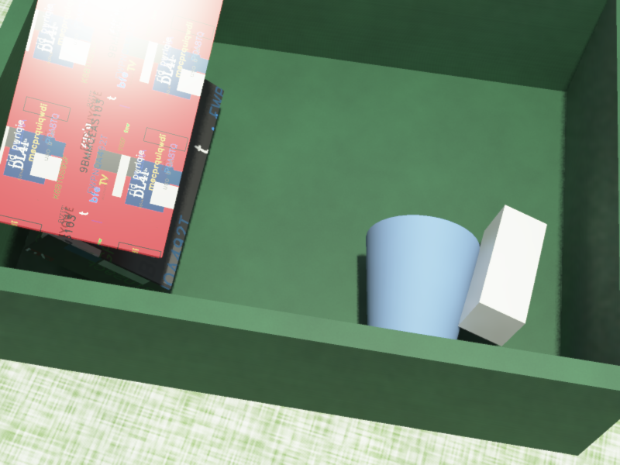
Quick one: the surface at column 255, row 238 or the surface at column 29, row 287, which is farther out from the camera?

The surface at column 255, row 238 lies farther out.

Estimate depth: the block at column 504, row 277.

51.2 centimetres from the camera.

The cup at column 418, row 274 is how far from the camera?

Maybe 51.5 centimetres.

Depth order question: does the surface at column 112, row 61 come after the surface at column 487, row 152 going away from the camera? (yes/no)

no

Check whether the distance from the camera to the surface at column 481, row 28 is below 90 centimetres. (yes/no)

yes

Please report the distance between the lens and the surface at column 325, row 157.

63.7 centimetres or so.

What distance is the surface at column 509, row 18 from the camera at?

Maybe 61.4 centimetres.

